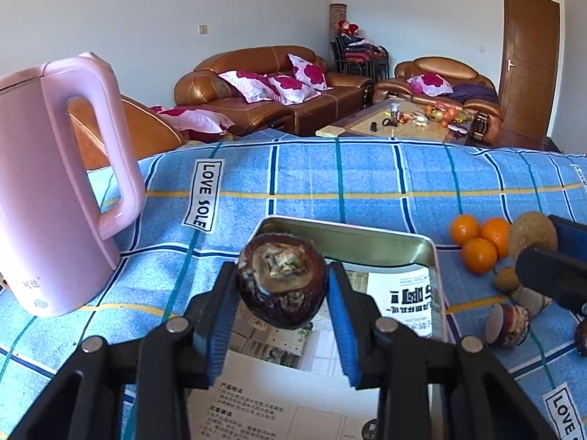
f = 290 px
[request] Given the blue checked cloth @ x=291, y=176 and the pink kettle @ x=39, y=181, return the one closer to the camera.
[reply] pink kettle
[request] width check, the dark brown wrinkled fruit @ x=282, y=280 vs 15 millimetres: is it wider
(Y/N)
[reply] Y.
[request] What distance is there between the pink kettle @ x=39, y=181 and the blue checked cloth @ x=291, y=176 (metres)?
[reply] 0.262
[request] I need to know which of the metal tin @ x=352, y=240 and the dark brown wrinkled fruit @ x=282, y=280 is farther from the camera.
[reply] metal tin
